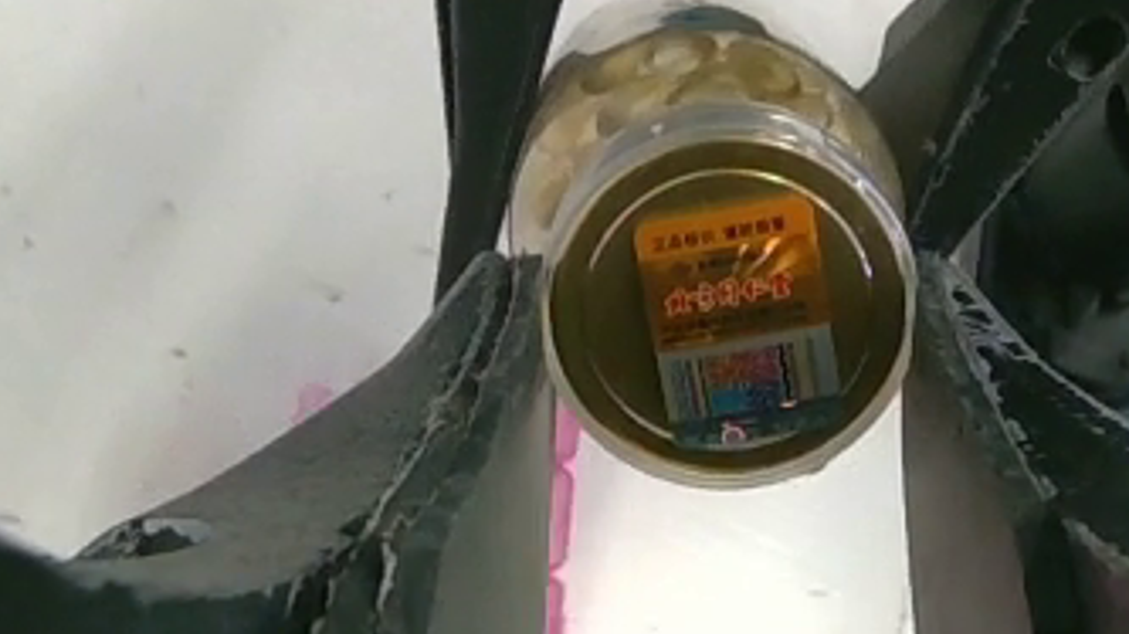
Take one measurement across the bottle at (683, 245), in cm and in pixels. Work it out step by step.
Physical size ≈ 3.8 cm
Endpoints: (545, 283), (898, 187)
Size in pixels = sqrt((898 - 545)^2 + (283 - 187)^2) = 366 px
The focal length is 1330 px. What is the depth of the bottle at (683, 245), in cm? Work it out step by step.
Depth = focal length * physical size / size in pixels = 1330 * 3.8 / 366 = 13.8 cm
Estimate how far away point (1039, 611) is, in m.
0.07
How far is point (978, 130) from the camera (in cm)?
17.3
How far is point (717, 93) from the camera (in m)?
0.16
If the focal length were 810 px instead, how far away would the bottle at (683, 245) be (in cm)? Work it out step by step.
Depth = focal length * physical size / size in pixels = 810 * 3.8 / 366 = 8.4 cm
